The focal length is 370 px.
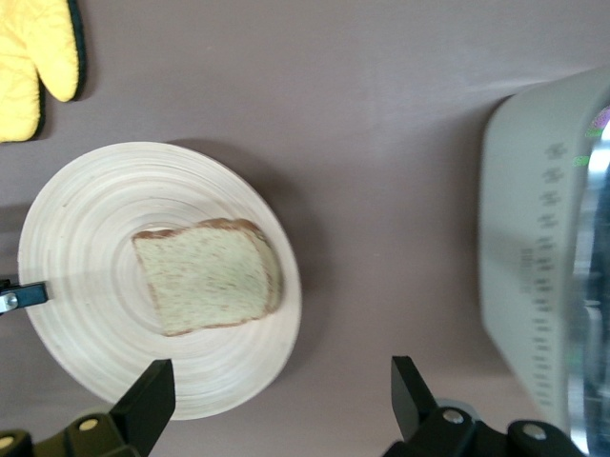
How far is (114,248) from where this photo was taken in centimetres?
40.8

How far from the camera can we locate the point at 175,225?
15.53 inches

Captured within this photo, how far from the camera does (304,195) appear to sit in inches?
14.89

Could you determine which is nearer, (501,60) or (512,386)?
(501,60)

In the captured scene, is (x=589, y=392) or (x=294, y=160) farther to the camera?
(x=294, y=160)

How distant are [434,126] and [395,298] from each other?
0.177 metres

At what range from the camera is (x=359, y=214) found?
0.374 meters

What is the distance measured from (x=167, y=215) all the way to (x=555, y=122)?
34.4 centimetres

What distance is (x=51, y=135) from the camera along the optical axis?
0.402 metres

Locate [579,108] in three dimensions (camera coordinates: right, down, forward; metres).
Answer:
(0.139, -0.062, 0.186)

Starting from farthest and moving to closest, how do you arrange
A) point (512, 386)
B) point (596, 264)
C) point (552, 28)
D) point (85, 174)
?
point (512, 386) → point (85, 174) → point (552, 28) → point (596, 264)

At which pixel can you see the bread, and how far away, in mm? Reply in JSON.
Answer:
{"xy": [205, 276], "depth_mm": 383}

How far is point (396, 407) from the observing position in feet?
0.459

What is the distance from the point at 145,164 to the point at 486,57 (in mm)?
330

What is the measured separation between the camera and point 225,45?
0.353 metres

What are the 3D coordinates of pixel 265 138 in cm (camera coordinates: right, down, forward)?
(-4.2, -9.2, 37.0)

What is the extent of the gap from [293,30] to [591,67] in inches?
10.35

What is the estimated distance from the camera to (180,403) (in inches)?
16.51
